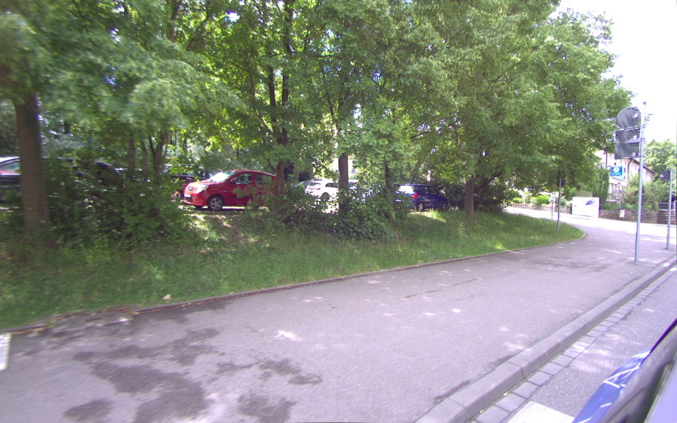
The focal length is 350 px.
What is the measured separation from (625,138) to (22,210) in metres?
14.6

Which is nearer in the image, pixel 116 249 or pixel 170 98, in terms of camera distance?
pixel 170 98

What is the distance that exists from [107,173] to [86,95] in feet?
15.4

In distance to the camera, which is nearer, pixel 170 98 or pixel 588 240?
pixel 170 98

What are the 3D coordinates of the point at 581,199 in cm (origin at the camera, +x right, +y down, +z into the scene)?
(2313, -69, 3269)

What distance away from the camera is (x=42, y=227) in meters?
6.49

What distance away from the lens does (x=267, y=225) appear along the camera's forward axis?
992 cm

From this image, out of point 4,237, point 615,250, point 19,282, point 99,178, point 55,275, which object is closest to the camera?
point 19,282

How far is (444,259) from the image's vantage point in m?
8.53

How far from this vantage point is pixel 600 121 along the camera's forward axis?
39.2ft

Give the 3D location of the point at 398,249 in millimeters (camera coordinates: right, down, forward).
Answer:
(1740, 1091, 9472)

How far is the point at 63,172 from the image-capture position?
7.42 metres

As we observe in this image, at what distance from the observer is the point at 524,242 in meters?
12.3

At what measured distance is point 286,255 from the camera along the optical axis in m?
7.28

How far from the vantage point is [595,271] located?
7.63 m

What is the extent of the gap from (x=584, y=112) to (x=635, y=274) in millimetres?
7026

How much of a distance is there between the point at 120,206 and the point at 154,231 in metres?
0.83

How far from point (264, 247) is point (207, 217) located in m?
2.41

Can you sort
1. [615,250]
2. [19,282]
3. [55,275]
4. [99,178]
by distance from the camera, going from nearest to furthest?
[19,282], [55,275], [99,178], [615,250]

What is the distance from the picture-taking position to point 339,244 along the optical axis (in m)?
9.63

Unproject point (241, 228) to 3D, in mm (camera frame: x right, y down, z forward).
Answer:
(-2522, 569, 9575)

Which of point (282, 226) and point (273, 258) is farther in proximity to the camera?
point (282, 226)

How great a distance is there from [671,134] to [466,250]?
3339 inches
